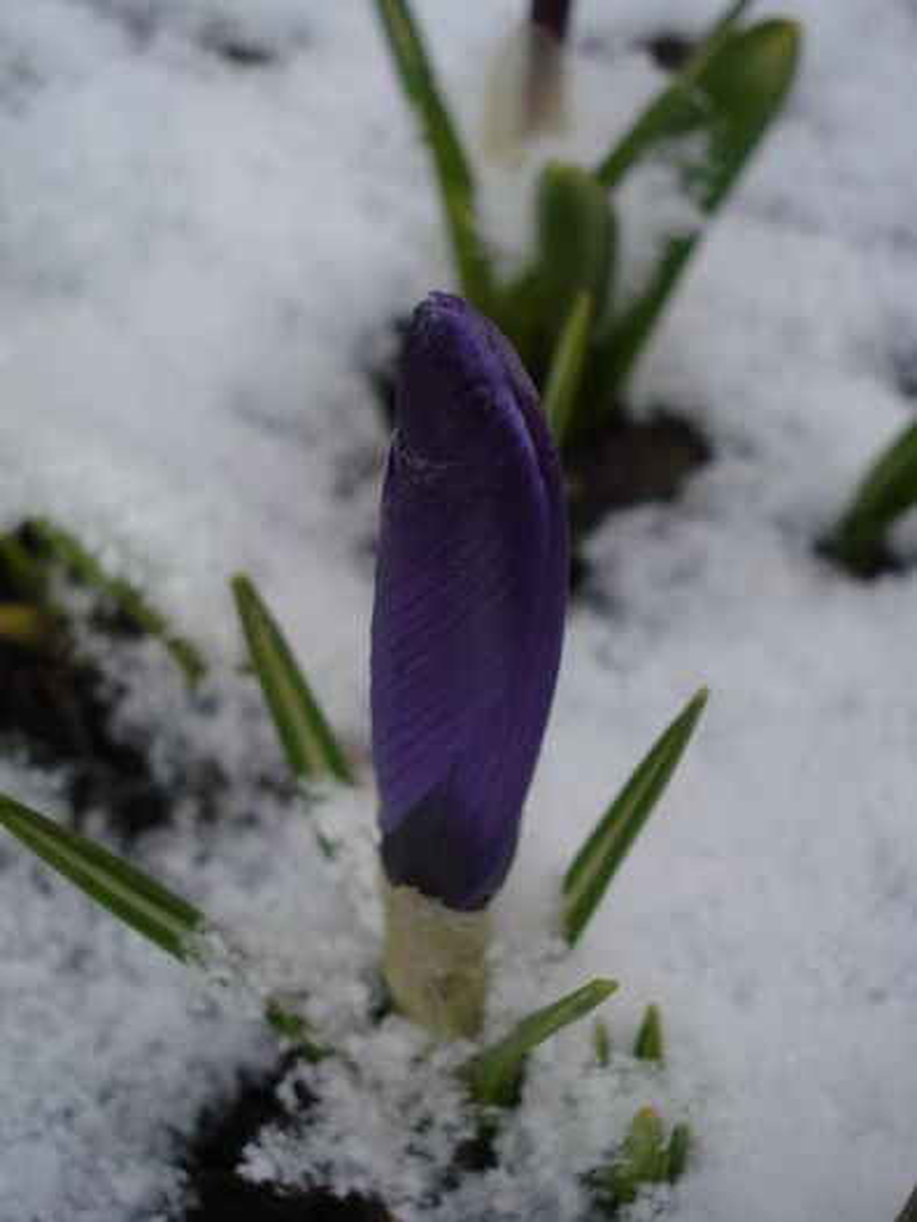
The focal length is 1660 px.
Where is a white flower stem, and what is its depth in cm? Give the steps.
Position in the image: (436, 962)
Endpoints: (380, 871), (464, 1036)
Size in pixels = sqrt((464 - 380)^2 + (1036 - 871)^2) = 185 px
Real size: about 1.2 cm
Depth = focal length * real size / size in pixels = 1660 * 1.2 / 185 = 10.8 cm
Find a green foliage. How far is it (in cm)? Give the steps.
Position in the image: (624, 822)
Endpoints: (564, 934), (704, 687)
Size in pixels = sqrt((704 - 564)^2 + (934 - 687)^2) = 284 px
Real size: about 1.9 cm
Depth = focal length * real size / size in pixels = 1660 * 1.9 / 284 = 11.1 cm
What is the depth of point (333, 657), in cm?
14.1
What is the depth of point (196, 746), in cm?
13.8
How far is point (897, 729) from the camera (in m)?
0.138
